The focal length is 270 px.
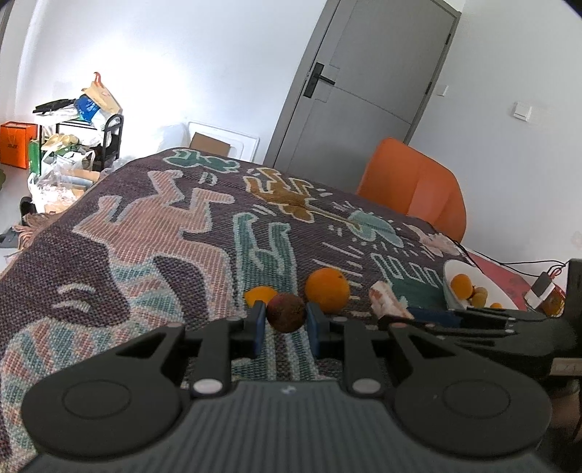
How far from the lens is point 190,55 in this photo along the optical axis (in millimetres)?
1263

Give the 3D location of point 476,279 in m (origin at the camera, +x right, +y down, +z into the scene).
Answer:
(0.318, 0.062, 0.371)

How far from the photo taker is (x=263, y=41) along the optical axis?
126.4cm

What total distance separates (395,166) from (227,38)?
127.2 centimetres

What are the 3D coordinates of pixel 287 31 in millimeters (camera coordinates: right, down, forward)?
(3, -1248, 1236)

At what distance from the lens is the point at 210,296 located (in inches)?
8.12

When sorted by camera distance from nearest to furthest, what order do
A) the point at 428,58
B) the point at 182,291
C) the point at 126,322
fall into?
the point at 126,322
the point at 182,291
the point at 428,58

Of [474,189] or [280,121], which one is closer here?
[474,189]

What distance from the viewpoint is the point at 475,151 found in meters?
1.077

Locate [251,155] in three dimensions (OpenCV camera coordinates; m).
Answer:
(-0.224, -0.548, 1.634)

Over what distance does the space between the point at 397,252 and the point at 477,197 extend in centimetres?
100.4

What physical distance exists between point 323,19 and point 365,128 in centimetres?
77.7

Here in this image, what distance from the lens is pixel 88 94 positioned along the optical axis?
3.746 feet

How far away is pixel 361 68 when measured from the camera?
4.548 ft

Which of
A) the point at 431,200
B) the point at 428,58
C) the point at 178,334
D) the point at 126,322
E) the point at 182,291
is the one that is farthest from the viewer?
the point at 428,58

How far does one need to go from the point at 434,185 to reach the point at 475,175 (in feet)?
1.597

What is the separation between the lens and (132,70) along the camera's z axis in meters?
1.245

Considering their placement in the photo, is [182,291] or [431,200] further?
[431,200]

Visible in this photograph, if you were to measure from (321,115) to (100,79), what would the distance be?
1.504 m

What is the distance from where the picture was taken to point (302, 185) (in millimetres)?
494

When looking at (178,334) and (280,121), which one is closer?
(178,334)

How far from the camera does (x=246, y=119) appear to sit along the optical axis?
1532mm

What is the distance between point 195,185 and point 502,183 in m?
1.227
